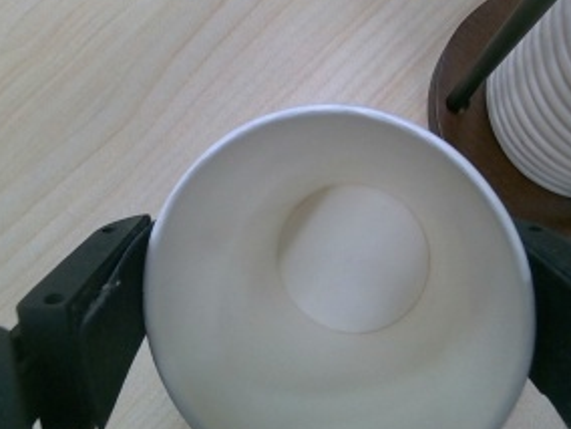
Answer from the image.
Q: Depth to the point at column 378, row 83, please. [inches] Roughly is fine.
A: 7 inches
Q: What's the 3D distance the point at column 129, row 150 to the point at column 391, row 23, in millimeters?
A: 119 millimeters
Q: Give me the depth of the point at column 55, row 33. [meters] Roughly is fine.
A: 0.18 meters
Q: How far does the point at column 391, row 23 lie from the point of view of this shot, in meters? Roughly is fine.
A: 0.18 meters
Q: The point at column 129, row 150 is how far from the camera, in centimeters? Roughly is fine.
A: 17 centimeters
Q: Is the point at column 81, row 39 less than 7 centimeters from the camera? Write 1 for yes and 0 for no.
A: 0
